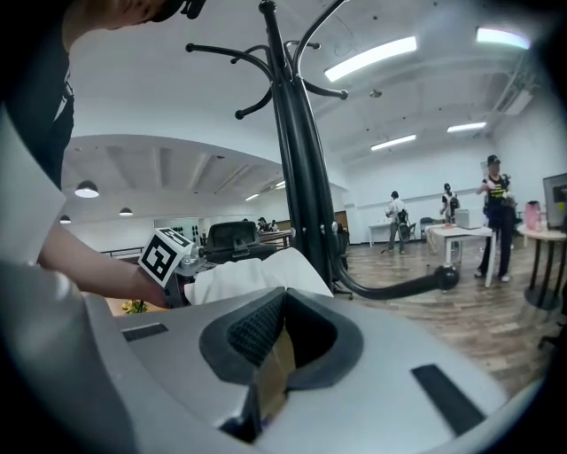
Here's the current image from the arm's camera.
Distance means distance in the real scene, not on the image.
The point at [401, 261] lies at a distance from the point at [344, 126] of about 3.50 m.
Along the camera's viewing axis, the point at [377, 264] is 2.52 m out.
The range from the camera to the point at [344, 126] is 2.79 m.
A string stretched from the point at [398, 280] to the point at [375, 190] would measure 3.37 m.
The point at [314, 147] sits 0.15 m from the camera.
